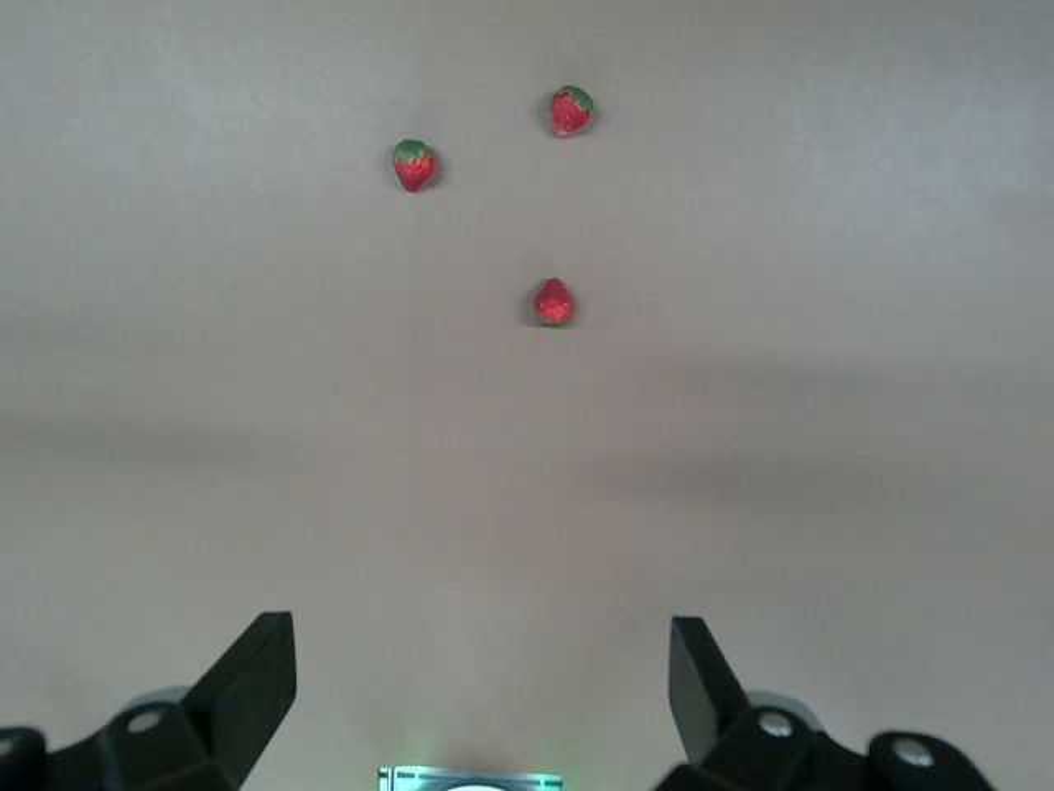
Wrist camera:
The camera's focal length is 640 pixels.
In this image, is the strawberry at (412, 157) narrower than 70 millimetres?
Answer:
Yes
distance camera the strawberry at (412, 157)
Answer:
483 millimetres
